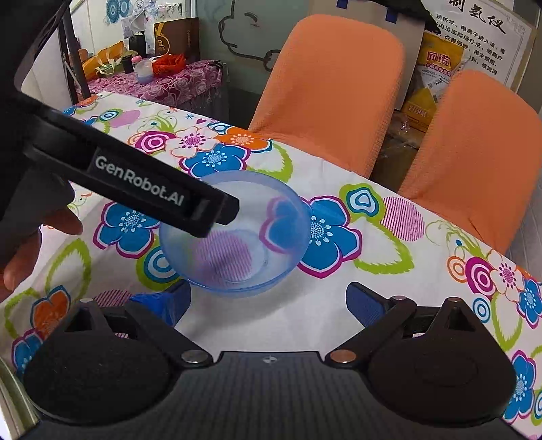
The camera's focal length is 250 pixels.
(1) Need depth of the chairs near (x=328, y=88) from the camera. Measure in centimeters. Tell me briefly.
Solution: Approximately 58.5 centimetres.
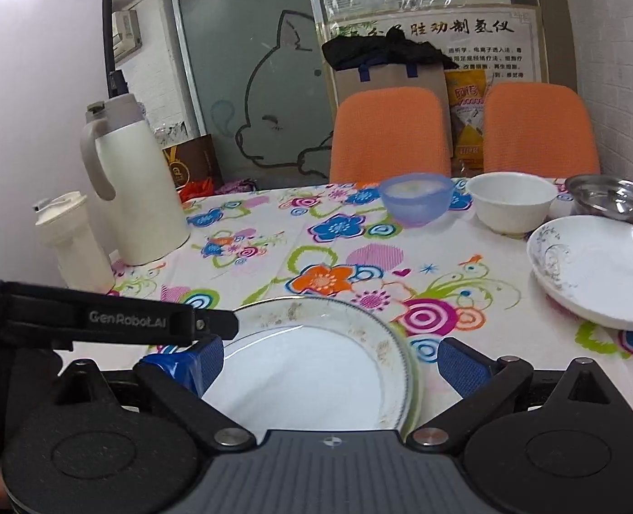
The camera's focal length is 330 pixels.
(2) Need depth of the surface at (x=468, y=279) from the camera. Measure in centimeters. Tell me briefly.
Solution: Approximately 29.6 centimetres.
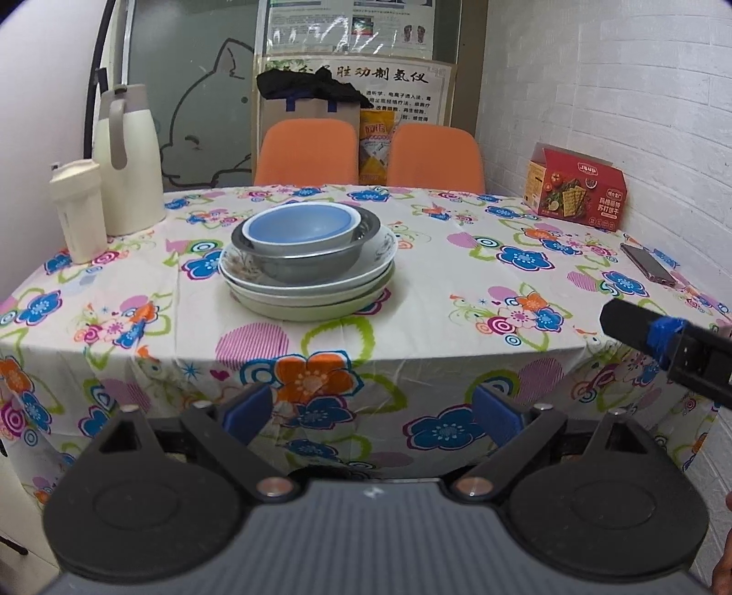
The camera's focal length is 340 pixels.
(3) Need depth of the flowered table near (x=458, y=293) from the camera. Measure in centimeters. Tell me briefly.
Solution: Approximately 35.7 centimetres.
